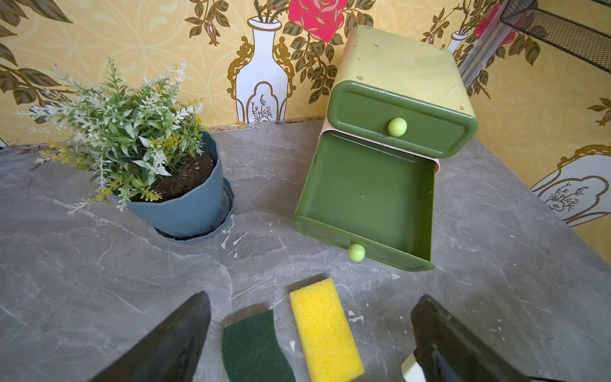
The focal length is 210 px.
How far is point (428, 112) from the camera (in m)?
0.275
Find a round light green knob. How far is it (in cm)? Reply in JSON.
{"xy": [397, 125], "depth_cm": 28.6}
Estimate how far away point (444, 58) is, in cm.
35.2
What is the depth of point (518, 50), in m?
0.586
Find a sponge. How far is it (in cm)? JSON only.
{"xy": [332, 356], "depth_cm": 27.8}
